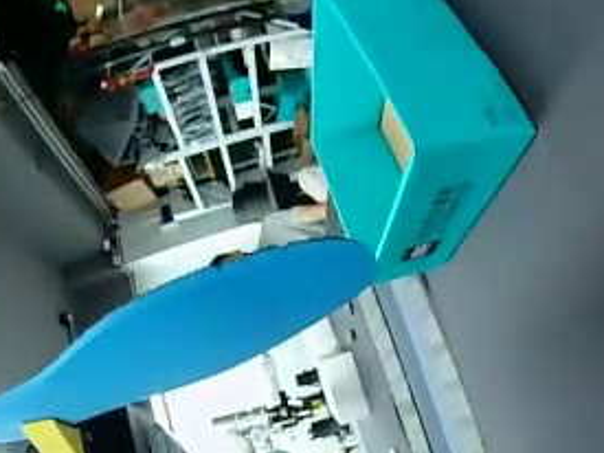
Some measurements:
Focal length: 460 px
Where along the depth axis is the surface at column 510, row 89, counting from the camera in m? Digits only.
0.44

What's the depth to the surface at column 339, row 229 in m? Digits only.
1.54

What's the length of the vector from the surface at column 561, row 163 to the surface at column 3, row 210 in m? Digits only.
4.65

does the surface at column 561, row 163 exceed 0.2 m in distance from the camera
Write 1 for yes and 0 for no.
1

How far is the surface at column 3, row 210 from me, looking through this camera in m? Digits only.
3.82

